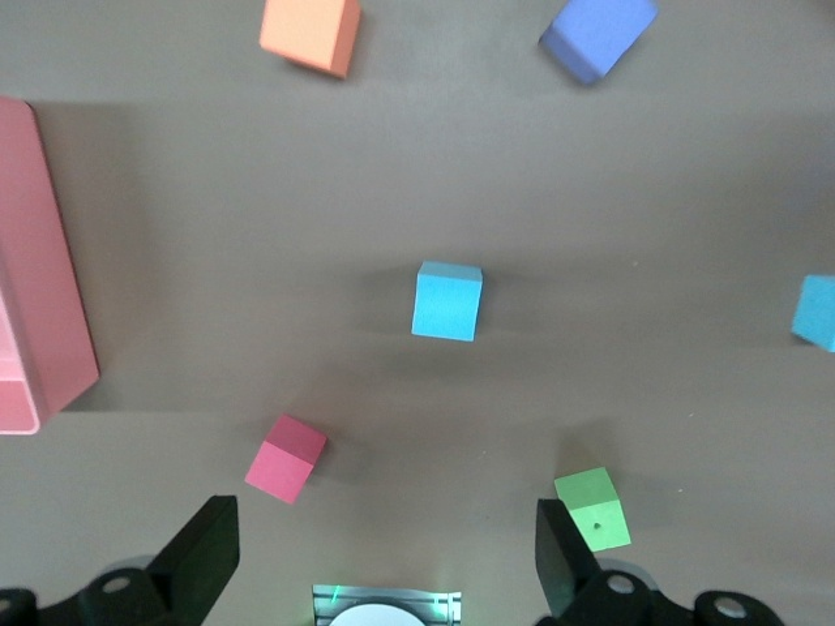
Which horizontal direction does the blue block at [448, 294] take toward the green cube at [587, 492] in this image, right or left?
=> right
Compared with the blue block at [448, 294], is the green cube at [587, 492] down or up in the picture?
=> down
Is the width of the blue block at [448, 294] larger than 1 inch? Yes or no?
=> yes
